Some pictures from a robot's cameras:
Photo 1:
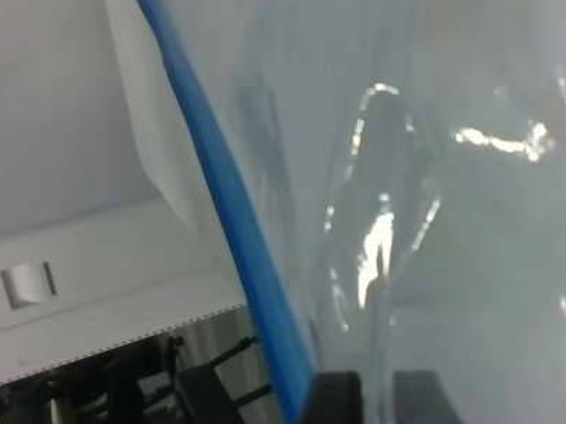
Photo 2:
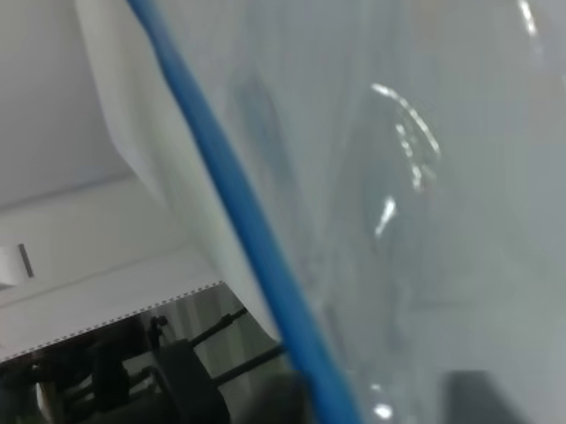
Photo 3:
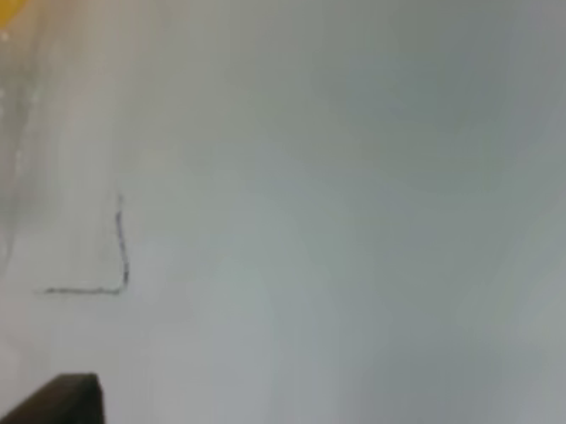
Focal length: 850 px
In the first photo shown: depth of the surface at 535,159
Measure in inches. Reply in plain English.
Estimated at 10.0 in.
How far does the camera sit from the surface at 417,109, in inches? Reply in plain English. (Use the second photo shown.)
Approximately 11.9 in.
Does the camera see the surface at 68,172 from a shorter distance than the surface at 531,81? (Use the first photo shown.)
no
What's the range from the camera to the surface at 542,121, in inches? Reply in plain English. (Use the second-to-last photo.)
That's 9.6 in.
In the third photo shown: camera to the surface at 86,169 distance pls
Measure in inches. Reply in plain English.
Roughly 14.0 in.
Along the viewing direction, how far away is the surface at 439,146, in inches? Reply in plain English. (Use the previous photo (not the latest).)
Maybe 11.5 in.
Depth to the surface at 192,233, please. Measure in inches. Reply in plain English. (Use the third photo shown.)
About 13.8 in.
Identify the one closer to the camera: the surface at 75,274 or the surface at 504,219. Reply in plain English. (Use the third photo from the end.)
That would be the surface at 504,219.
